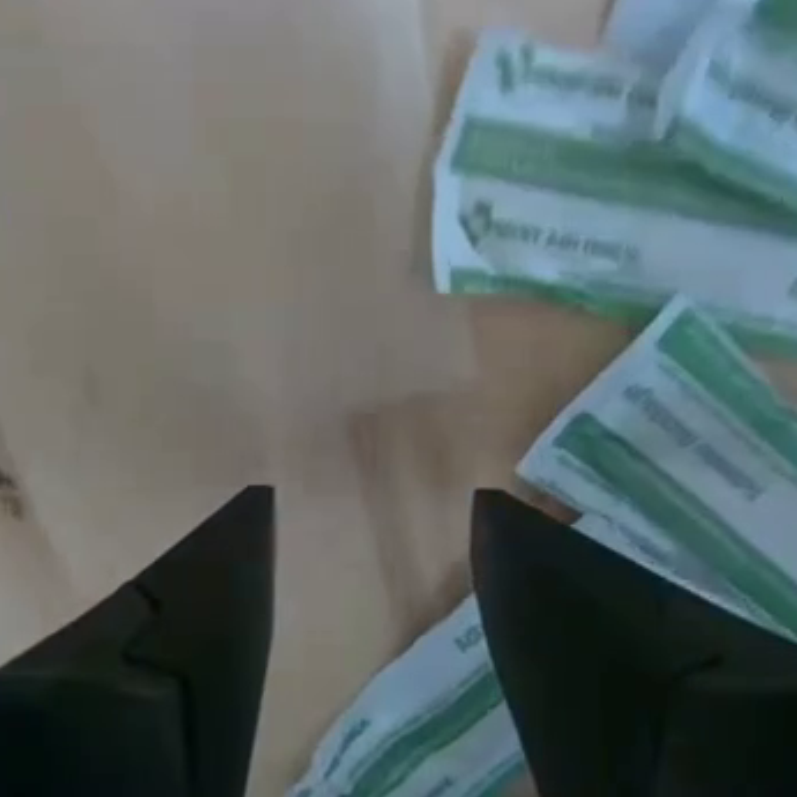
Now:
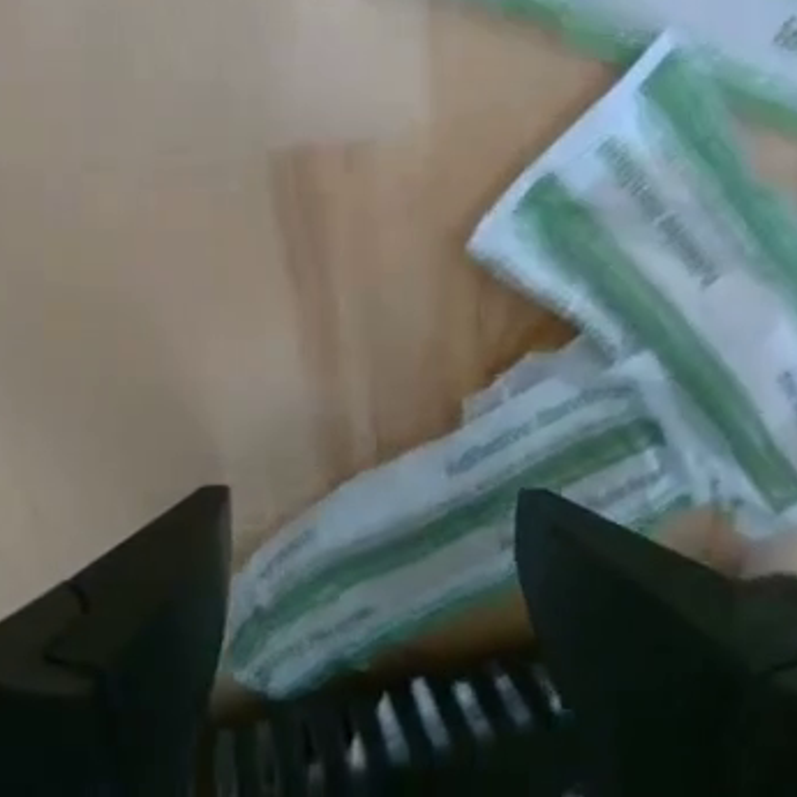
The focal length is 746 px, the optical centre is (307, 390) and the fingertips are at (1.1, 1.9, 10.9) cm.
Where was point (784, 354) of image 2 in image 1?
out of view
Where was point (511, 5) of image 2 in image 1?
[540, 295]
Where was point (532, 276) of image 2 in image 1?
[579, 495]
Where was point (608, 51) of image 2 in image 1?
[630, 318]
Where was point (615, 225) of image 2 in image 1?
[651, 451]
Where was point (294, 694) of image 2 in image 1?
out of view
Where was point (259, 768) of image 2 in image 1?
out of view
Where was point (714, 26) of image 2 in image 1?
[725, 289]
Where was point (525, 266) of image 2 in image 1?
[572, 488]
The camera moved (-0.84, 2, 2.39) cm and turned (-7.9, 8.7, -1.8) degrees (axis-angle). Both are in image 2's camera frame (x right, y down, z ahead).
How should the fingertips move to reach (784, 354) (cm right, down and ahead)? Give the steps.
Match in image 1: out of view, so can't triangulate
Estimated depth ~ 12.2 cm
Right of the camera = (x - centre x) * depth / focal length = (784 - 307) * 12.2 / 746 = 7.8 cm
Down from the camera = (y - centre y) * depth / focal length = (354 - 390) * 12.2 / 746 = -0.6 cm
Offset = (right, down, depth) - fingertips = (7.8, -0.6, 12.2) - (1.1, 1.9, 10.9) = (6.7, -2.5, 1.3) cm
Between the fingers? no
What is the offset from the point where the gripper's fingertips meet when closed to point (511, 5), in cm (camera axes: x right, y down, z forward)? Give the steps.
Match in image 1: (540, 295)
Lens distortion: small
With the camera's turn undone = (540, 295) rotated by (7.9, -8.7, 1.8) degrees = (429, 199)
Parallax in y = 199 - 5 = 194 px
Pixels from centre = 199 - 390 = -191 px
Depth = (focal length * move down - pixels from centre * move ahead) / parallax = (746 * 2 - (-191) * 2.39) / 194 = (1492 - (-456.49)) / 194 = 1948.49 / 194 = 10.0 cm
Right of the camera = (x - centre x) * depth / focal length = (511 - 307) * 10.0 / 746 = 2.7 cm
Down from the camera = (y - centre y) * depth / focal length = (5 - 390) * 10.0 / 746 = -5.2 cm
Offset = (right, down, depth) - fingertips = (2.7, -5.2, 10.0) - (1.1, 1.9, 10.9) = (1.6, -7.1, -0.9) cm
Between the fingers? no
